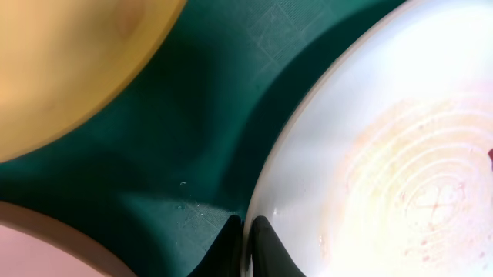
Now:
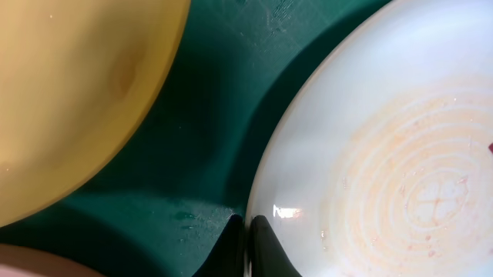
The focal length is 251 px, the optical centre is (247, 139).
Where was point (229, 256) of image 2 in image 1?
on the gripper
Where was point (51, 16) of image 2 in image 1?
out of view
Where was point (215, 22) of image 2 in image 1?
out of view
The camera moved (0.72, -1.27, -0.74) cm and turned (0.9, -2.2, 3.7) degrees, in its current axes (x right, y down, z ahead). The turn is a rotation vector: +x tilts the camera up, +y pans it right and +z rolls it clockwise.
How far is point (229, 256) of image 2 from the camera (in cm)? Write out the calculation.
In image 1: it moves with the camera, so can't triangulate
Estimated depth ≈ 6.3 cm
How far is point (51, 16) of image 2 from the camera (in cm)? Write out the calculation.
In image 1: out of view, so can't triangulate
Estimated depth ≈ 7.7 cm
